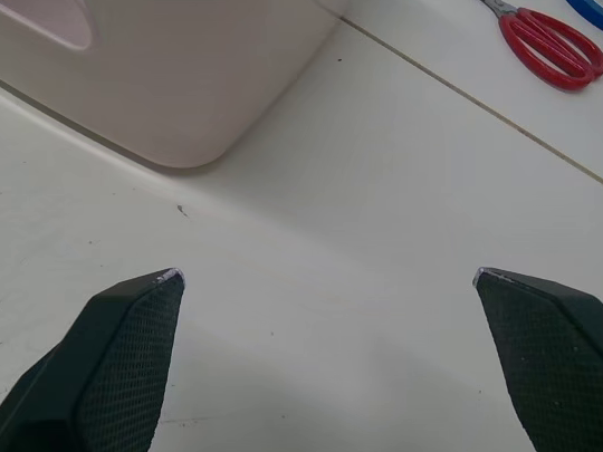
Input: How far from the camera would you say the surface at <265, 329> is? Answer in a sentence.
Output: The surface at <265, 329> lies at roughly 165 millimetres from the camera.
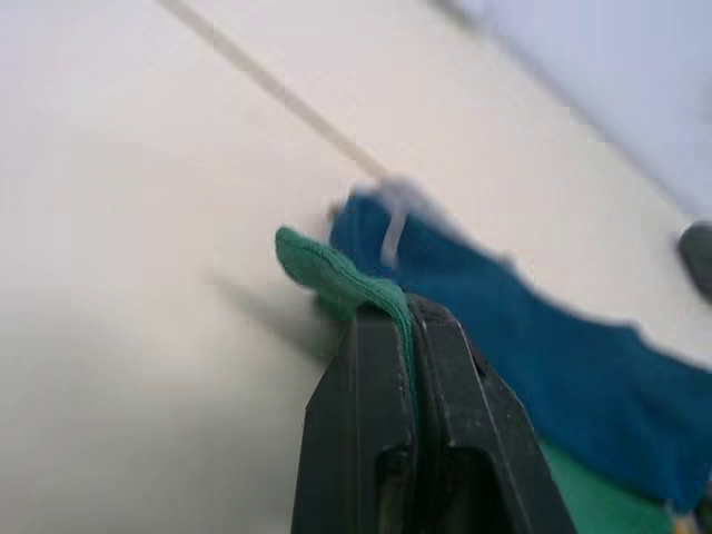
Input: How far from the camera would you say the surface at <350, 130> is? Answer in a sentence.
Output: The surface at <350, 130> lies at roughly 262 millimetres from the camera.
